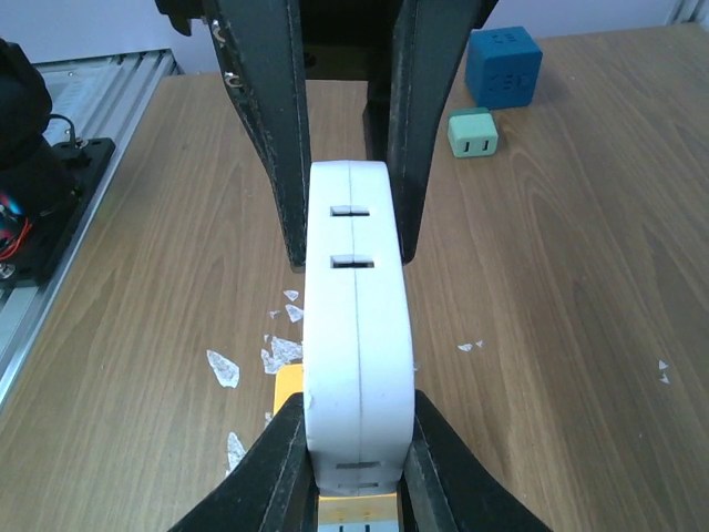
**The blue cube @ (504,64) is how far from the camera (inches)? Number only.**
16.8

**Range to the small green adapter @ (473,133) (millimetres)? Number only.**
402

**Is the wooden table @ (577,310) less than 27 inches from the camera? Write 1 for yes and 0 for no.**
1

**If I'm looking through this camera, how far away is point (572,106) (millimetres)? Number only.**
458

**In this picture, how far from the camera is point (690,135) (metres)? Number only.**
0.413

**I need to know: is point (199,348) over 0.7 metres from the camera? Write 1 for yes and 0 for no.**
0

